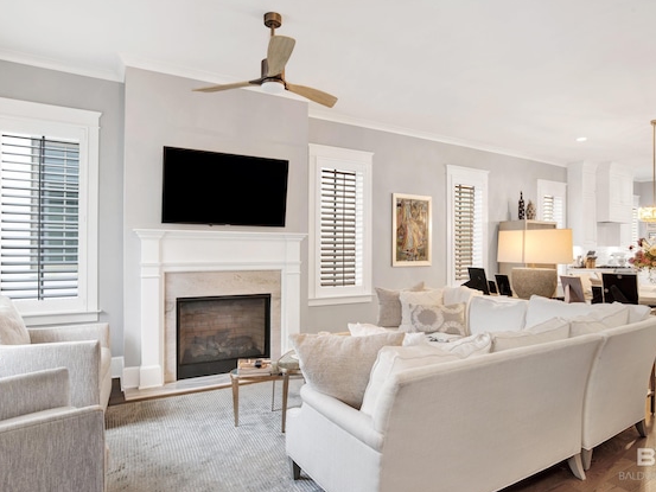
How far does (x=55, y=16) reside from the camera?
3048mm

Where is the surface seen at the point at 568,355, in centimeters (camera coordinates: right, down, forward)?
(122, 55, 209)

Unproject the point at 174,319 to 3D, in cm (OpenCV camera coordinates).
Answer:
(-144, 69, 396)

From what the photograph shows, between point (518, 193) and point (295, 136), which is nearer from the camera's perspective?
point (295, 136)

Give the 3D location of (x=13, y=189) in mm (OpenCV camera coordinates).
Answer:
(-2694, -488, 3641)

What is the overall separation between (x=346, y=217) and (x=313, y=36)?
2442 millimetres

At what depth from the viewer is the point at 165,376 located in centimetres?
391

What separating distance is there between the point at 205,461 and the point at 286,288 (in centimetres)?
216

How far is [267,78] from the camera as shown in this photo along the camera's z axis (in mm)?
2786

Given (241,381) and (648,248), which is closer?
(241,381)

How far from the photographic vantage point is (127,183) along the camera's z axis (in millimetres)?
3748

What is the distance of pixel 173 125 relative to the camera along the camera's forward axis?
3.91 m

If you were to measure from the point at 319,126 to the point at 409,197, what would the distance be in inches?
64.0

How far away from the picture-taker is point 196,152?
3962 millimetres

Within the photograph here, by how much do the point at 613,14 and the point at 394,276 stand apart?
3660 millimetres

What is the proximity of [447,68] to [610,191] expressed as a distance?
5.67m

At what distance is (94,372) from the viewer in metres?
2.66

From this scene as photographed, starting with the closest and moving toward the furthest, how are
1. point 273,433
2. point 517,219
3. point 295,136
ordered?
point 273,433 → point 295,136 → point 517,219

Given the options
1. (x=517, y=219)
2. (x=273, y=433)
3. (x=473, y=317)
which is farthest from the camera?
(x=517, y=219)

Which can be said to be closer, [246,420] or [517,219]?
[246,420]

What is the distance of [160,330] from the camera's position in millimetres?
3866

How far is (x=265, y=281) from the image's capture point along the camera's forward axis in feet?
14.4

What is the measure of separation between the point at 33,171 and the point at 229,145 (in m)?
1.70
